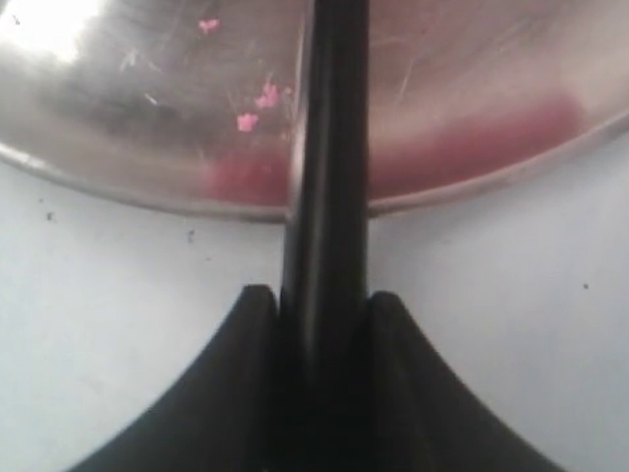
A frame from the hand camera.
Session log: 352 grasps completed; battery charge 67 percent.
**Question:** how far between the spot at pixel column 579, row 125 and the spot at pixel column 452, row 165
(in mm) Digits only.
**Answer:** 28

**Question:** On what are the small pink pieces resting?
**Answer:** The shiny metal dish

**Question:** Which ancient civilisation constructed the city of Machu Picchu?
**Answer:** The Inca civilisation

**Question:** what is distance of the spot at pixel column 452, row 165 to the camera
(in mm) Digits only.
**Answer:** 139

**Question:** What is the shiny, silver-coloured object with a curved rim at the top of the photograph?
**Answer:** A metal dish or plate

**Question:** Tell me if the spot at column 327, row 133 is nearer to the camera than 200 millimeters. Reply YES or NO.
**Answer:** YES

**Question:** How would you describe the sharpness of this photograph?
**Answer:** The photograph is rather soft and blurry, particularly toward the bottom.

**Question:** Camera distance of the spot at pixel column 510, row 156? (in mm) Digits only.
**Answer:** 139

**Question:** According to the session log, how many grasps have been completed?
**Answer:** The session log states that 352 grasps have been completed.

